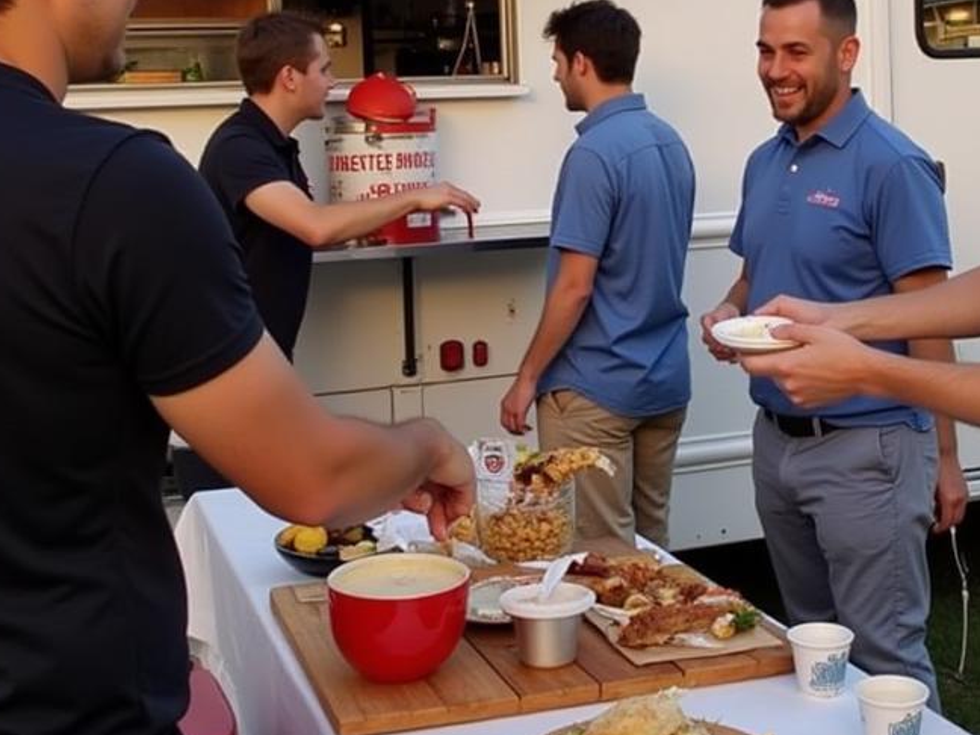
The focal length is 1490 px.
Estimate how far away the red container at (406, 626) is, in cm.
227.7
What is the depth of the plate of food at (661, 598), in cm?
251.8
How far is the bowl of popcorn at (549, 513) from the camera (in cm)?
292.2
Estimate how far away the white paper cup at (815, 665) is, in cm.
228.3
